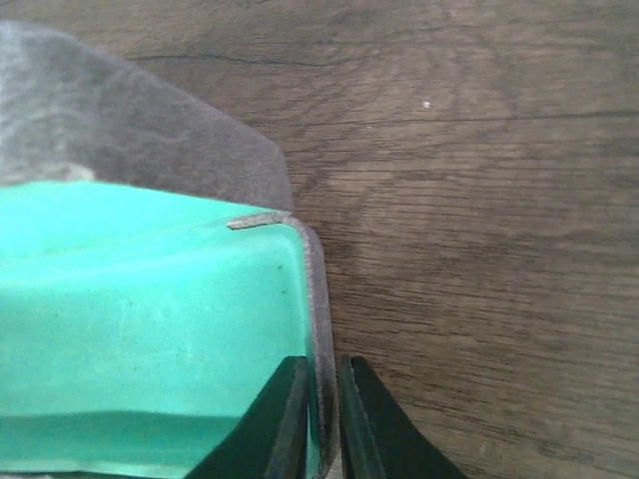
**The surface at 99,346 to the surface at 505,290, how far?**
12.7 cm

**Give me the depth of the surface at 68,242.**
12.2 cm

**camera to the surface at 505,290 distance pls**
9.5 cm

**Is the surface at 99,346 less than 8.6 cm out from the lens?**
nope

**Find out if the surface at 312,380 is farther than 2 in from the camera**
yep

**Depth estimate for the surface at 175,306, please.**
12.2 cm

